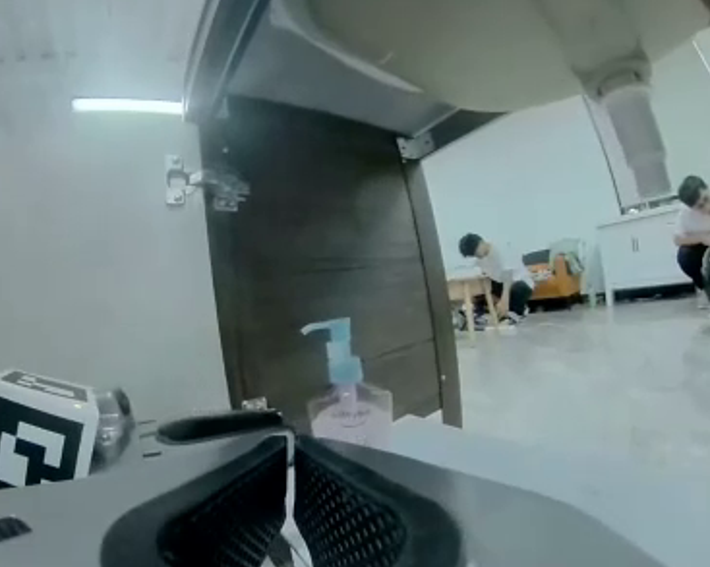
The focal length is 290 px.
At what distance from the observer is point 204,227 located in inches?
11.31

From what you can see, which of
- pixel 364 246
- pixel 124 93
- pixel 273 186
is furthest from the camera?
pixel 124 93

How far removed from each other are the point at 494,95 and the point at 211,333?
15.74 inches

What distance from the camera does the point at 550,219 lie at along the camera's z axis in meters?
3.296

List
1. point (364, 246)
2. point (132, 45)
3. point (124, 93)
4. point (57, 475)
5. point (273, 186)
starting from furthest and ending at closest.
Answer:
point (124, 93), point (132, 45), point (364, 246), point (273, 186), point (57, 475)

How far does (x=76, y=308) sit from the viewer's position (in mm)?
203

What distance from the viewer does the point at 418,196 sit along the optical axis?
57.0cm

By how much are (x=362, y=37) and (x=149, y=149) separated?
0.256 meters

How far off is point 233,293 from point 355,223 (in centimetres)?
22.5

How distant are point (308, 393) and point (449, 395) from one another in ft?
1.017

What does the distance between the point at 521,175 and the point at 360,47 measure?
399.2 centimetres

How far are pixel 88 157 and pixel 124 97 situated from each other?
10.881 feet

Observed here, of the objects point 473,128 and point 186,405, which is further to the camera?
point 473,128

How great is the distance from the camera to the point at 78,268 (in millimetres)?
208

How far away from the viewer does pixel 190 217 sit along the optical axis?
280 mm

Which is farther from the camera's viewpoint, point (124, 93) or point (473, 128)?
point (124, 93)

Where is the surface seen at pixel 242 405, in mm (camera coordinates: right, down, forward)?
(-128, 144, 307)

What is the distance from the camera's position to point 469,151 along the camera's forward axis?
3.946 meters

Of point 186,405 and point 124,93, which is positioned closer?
point 186,405

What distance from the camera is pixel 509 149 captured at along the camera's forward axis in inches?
138.46

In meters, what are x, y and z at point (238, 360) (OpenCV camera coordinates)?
(-0.133, 0.091, 0.313)

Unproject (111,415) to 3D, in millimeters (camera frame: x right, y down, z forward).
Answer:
(-152, 86, 135)

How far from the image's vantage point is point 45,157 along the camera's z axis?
194 millimetres
